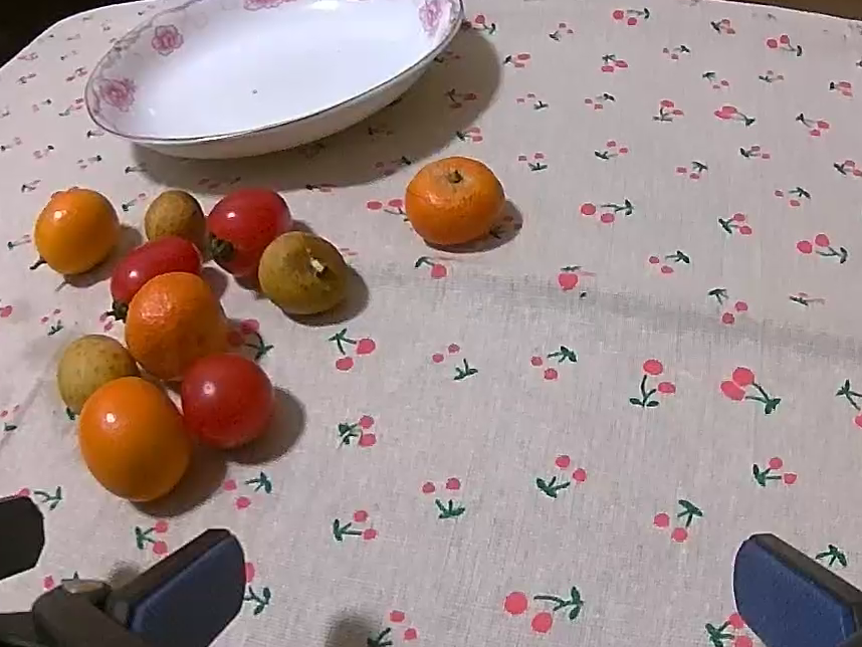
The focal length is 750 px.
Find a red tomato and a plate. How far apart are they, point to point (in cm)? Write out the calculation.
Red tomato: at (228, 399), depth: about 20.1 cm
Plate: at (272, 59), depth: about 35.4 cm
Offset in the image plane: about 17.2 cm
Depth offset = 35.4 - 20.1 = 15.3 cm
Distance = sqrt(offset in the image plane^2 + depth offset^2) = sqrt(17.2^2 + 15.3^2) = 23.0 cm
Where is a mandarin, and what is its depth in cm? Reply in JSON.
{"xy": [172, 322], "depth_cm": 21.2}
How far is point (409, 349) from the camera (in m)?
0.235
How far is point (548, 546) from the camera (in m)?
0.191
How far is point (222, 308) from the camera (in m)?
0.227
